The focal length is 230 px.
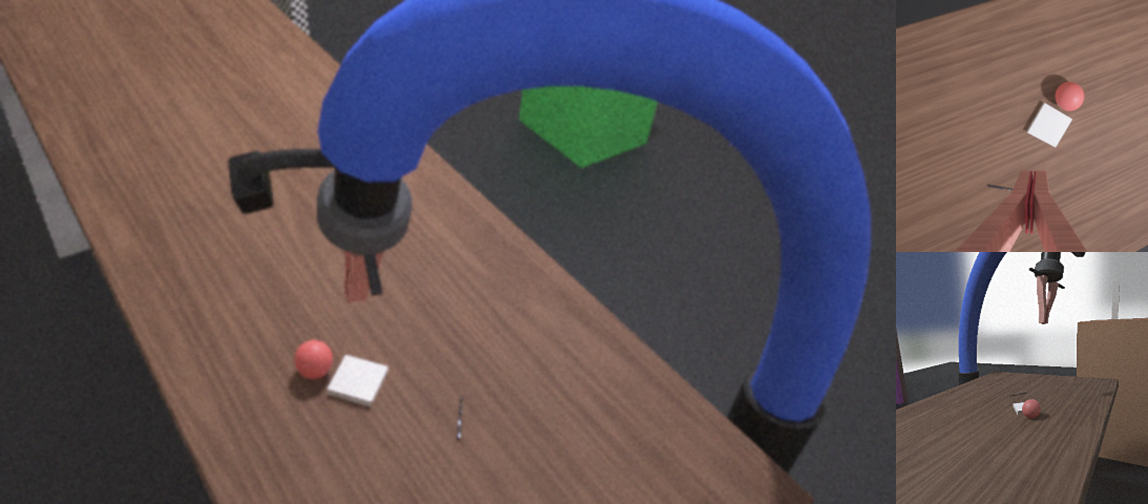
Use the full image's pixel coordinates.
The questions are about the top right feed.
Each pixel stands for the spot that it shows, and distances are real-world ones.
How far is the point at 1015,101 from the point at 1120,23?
0.206 meters

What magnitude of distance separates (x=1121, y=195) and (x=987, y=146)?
0.266 m

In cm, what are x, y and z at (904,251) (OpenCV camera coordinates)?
(-17.4, 19.0, 38.0)

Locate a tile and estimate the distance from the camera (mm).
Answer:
(1049, 125), 359 mm

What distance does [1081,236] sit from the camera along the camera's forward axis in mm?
426

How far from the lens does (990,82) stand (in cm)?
34.2

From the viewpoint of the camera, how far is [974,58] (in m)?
0.333

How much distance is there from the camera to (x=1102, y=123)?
1.255ft

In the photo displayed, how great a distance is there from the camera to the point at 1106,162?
40.0 cm

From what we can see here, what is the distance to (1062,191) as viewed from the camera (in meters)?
0.399

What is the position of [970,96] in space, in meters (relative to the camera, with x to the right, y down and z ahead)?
(-0.071, -0.042, 0.343)

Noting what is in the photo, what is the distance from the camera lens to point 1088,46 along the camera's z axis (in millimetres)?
350

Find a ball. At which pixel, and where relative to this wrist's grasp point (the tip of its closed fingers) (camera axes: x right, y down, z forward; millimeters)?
(1070,96), offset (59, -80, 163)

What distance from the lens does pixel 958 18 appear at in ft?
1.048

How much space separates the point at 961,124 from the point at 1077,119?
177 mm
